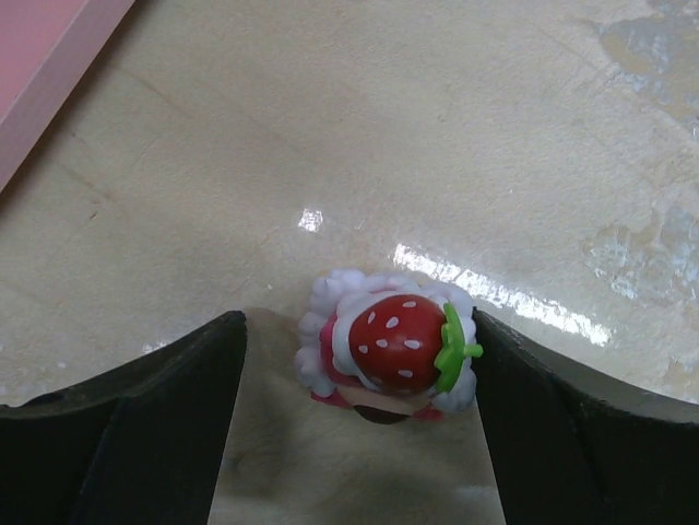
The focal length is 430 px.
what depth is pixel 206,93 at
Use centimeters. ~16.5 centimeters
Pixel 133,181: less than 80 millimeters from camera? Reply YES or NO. NO
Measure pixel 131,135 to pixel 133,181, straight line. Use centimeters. ~1.8 centimeters
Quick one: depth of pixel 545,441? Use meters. ~0.088 meters
